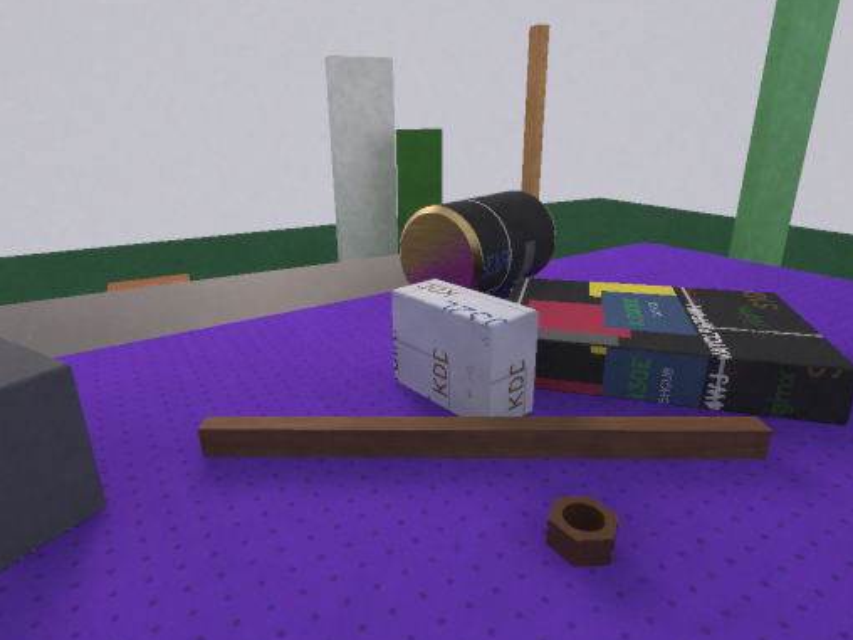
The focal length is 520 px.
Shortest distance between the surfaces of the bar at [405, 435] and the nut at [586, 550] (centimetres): 3.5cm
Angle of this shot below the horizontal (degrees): 20°
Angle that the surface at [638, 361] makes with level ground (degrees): 90°
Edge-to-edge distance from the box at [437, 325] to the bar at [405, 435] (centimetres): 0.7cm
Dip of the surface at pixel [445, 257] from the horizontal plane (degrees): 90°
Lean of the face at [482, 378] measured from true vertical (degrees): 0°
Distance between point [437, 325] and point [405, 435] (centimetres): 5.4cm
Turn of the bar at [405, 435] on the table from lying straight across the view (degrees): 0°
